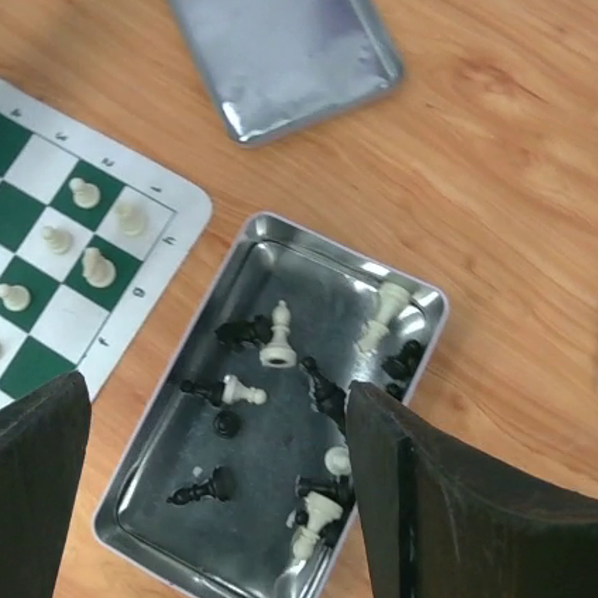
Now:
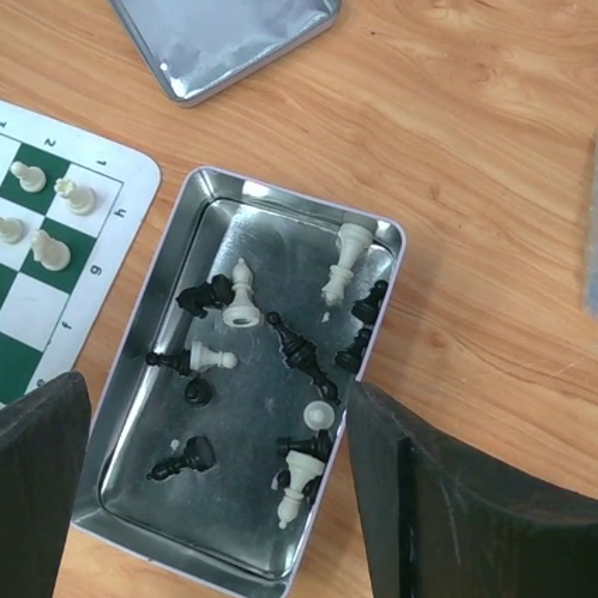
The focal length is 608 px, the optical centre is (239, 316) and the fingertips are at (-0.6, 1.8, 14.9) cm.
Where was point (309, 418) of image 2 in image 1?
[330, 462]
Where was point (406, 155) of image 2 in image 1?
[447, 225]
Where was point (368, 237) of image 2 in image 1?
[406, 298]
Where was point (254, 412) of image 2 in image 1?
[278, 450]
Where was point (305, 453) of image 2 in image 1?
[325, 495]
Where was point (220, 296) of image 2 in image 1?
[259, 335]
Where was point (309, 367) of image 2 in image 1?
[337, 414]
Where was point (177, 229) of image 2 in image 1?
[228, 267]
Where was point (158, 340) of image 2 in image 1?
[194, 369]
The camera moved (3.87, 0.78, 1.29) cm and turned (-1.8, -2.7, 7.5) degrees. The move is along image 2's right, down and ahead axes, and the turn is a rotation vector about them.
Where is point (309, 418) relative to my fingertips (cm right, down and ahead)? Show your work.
Same point in image 1: (330, 462)
Lens distortion: small
Without the rotation = (330, 462) rotated by (1.8, 2.7, -7.5) degrees = (376, 428)
Parallax in x = 376 − 309 = 67 px
Pixels from centre = 376 − 239 = 137 px
Depth = (focal length × move right − pixels from centre × move ahead) ÷ parallax = (608 × 3.87 − 137 × 1.29) ÷ 67 = (2352.96 − 176.73) ÷ 67 = 2176.23 ÷ 67 = 32.5 cm
Right of the camera = (x − centre x) × depth ÷ focal length = (309 − 239) × 32.5 ÷ 608 = 3.7 cm
Down from the camera = (y − centre y) × depth ÷ focal length = (418 − 316) × 32.5 ÷ 608 = 5.5 cm
From the fingertips = (right, down, depth) − fingertips = (3.7, 5.5, 32.5) − (-0.6, 1.8, 14.9) = (4.3, 3.7, 17.6) cm
Would closing now pinch that exact spot? no
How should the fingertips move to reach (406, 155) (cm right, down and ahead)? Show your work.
Same point in image 1: (447, 225)
Lens distortion: small
Without the rotation = (447, 225) rotated by (1.8, 2.7, -7.5) degrees = (465, 175)
Parallax in x = 465 − 406 = 59 px
Pixels from centre = 465 − 239 = 226 px
Depth = (focal length × move right − pixels from centre × move ahead) ÷ parallax = (608 × 3.87 − 226 × 1.29) ÷ 59 = (2352.96 − 291.54) ÷ 59 = 2061.42 ÷ 59 = 34.9 cm
Right of the camera = (x − centre x) × depth ÷ focal length = (406 − 239) × 34.9 ÷ 608 = 9.6 cm
Down from the camera = (y − centre y) × depth ÷ focal length = (155 − 316) × 34.9 ÷ 608 = -9.2 cm
From the fingertips = (right, down, depth) − fingertips = (9.6, -9.2, 34.9) − (-0.6, 1.8, 14.9) = (10.2, -11.0, 20.0) cm
Would closing now pinch that exact spot? no
